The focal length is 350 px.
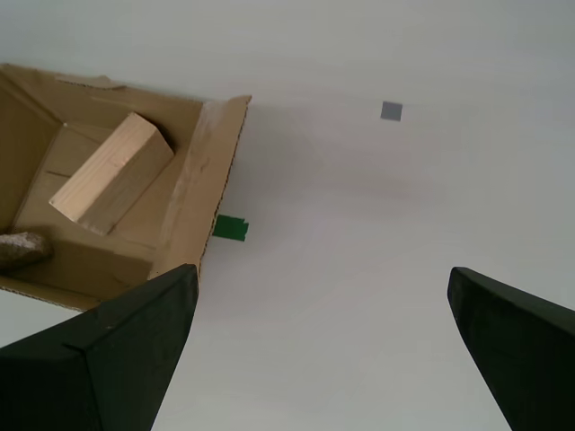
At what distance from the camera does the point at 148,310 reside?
0.254ft

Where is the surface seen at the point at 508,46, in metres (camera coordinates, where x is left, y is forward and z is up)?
(-0.292, 0.456, 0.232)

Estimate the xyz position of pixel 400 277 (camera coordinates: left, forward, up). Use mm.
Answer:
(-120, 377, -64)

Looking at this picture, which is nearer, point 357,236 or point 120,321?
point 120,321

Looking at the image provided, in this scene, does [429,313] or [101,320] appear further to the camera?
[429,313]

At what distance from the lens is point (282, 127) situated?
1.432 ft

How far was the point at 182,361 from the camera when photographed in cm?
36.3

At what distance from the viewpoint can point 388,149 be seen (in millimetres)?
421

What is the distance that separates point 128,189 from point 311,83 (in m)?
0.261

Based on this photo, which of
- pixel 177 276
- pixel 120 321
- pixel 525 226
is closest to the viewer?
pixel 120 321

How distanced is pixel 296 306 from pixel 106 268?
21.5cm

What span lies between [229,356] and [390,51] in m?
0.430

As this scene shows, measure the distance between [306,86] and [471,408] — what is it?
409mm

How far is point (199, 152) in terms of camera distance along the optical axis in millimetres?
285

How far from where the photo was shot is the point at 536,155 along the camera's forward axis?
41.0 cm

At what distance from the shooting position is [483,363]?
0.292 ft

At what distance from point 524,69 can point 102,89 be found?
49.9 cm

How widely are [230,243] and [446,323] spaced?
0.818ft

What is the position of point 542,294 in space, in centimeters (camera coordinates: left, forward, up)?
(-26.9, 36.5, -8.0)

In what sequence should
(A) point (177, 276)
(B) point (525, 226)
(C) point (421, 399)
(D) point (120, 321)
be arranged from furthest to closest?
(B) point (525, 226)
(C) point (421, 399)
(A) point (177, 276)
(D) point (120, 321)

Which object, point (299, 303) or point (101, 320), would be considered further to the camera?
point (299, 303)

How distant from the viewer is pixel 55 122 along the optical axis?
435mm

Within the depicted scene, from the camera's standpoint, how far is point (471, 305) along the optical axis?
0.093 m
